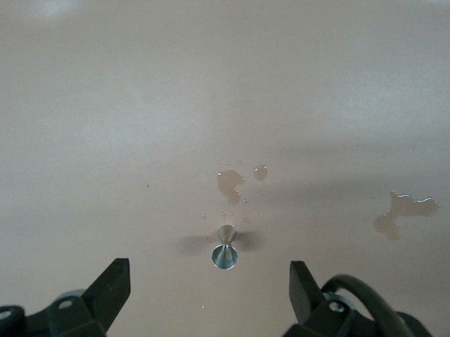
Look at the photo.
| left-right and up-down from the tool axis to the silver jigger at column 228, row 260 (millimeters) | 13 right, 131 down |
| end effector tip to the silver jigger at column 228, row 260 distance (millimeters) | 354 |
